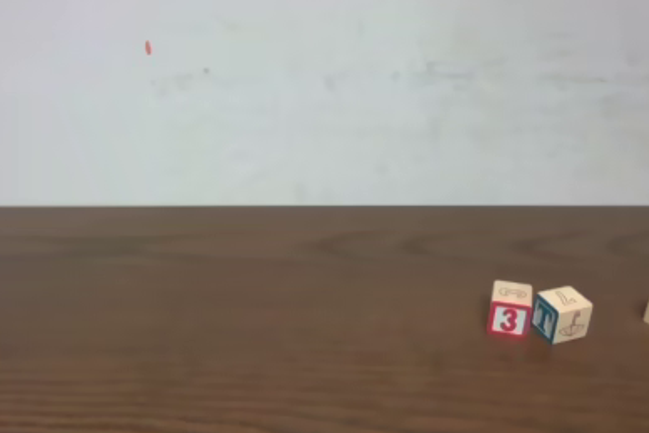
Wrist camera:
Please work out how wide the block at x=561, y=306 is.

About 4 centimeters

